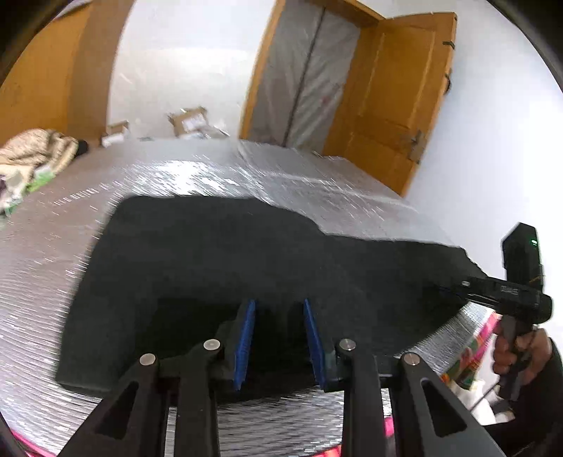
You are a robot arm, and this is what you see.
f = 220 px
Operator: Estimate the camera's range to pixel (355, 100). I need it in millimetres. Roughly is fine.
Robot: 1343 mm
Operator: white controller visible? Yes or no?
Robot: No
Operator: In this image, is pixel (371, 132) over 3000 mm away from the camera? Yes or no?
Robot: No
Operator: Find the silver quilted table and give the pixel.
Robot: (175, 172)
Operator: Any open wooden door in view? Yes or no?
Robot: Yes
